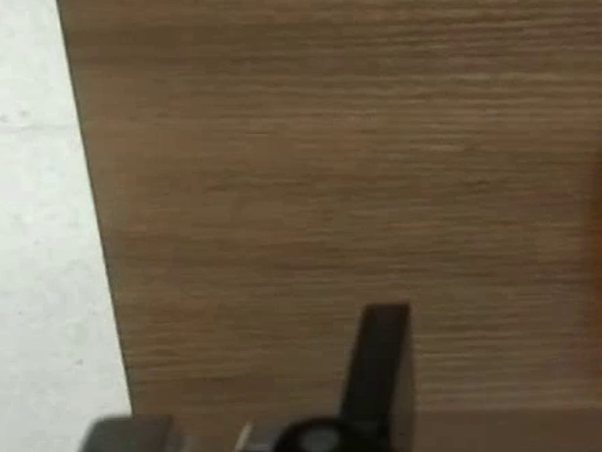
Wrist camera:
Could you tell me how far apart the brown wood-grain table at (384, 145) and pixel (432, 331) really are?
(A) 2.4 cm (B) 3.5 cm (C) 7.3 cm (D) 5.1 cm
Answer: (C)
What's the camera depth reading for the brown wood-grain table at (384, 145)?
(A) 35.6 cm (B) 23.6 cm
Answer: (A)
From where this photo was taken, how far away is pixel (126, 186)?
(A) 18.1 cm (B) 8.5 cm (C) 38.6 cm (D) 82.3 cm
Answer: (C)
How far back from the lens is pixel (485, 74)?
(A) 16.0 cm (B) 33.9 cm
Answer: (B)
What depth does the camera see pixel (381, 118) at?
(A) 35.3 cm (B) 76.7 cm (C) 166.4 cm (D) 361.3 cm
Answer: (A)
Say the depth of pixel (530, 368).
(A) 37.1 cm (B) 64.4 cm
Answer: (A)
